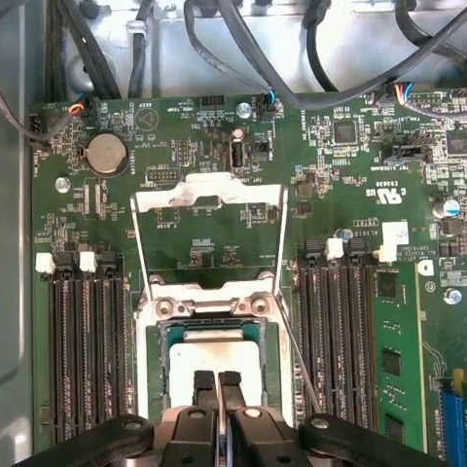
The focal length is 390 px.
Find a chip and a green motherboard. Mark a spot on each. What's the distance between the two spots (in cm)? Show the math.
Chip: at (457, 140), depth ~ 19.6 cm
Green motherboard: at (379, 190), depth ~ 19.6 cm
Gap in the image plane ~ 4.8 cm
Depth gap = 19.6 - 19.6 = 0.0 cm
Distance = sqrt(gap in the image plane**2 + depth gap**2) = sqrt(4.8**2 + 0.0**2) = 4.8 cm
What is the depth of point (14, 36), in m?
0.187
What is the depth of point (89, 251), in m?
0.194
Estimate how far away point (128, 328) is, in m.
0.191
